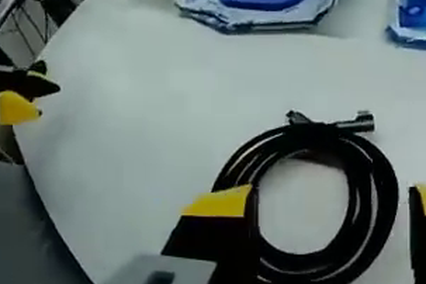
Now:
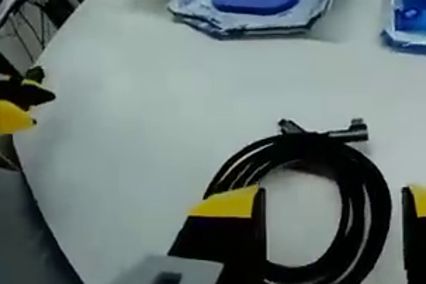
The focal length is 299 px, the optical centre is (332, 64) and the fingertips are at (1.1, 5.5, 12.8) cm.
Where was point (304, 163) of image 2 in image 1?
[312, 153]
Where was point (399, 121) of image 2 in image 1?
[404, 115]
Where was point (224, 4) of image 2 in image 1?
[231, 0]
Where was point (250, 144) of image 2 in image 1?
[261, 134]
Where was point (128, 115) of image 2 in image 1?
[134, 110]
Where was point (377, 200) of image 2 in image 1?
[384, 189]
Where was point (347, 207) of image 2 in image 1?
[355, 196]
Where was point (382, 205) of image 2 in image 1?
[389, 193]
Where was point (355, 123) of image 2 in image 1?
[361, 114]
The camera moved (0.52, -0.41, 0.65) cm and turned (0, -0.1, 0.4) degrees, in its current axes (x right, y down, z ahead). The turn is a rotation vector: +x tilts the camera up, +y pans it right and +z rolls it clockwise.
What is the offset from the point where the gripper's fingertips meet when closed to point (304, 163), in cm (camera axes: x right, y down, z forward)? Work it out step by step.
Same point in image 1: (312, 153)
Lens distortion: small
With the camera's turn undone = (312, 153) rotated by (0, 0.1, -0.4) degrees = (313, 153)
Shift in y = 153 - 163 = -10 px
Pixels from centre = 153 - 64 = 89 px
Depth = (focal length * move down - pixels from centre * move ahead) / shift = (299 * (-0.41) - 89 * 0.65) / (-10) = (-122.59 - 57.85) / (-10) = -180.44 / (-10) = 18.0 cm
Right of the camera ≈ -1.8 cm
Down from the camera ≈ 6.3 cm
Offset = (right, down, depth) - fingertips = (-1.8, 6.3, 18.0) - (1.1, 5.5, 12.8) = (-2.9, 0.8, 5.2) cm
Would closing now pinch that exact spot? no
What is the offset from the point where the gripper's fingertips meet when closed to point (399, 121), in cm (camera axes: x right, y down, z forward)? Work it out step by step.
Same point in image 1: (404, 115)
Lens distortion: small
With the camera's turn undone = (404, 115) rotated by (0, 0.1, -0.4) degrees = (405, 115)
Shift in x = 405 - 399 = 6 px, too small to triangulate
Depth ≈ 18.6 cm
Right of the camera ≈ 4.3 cm
Down from the camera ≈ 3.7 cm
Offset = (right, down, depth) - fingertips = (4.3, 3.7, 18.6) - (1.1, 5.5, 12.8) = (3.2, -1.8, 5.8) cm
Would closing now pinch that exact spot? no
